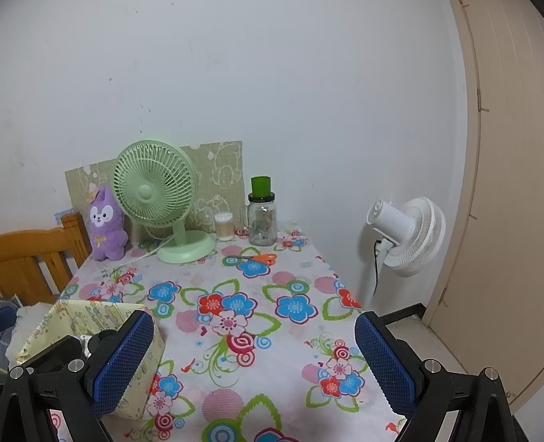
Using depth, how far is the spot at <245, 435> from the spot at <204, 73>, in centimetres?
81.2 centimetres.
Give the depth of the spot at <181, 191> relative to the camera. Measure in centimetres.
50.4 centimetres.
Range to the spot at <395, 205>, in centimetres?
92.0 centimetres.
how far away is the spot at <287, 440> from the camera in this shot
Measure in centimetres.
20.7 centimetres.
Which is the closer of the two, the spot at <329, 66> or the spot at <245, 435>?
The spot at <245, 435>.
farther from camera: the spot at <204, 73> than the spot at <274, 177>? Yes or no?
No.
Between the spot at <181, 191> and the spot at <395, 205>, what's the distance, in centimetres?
82.2 centimetres.
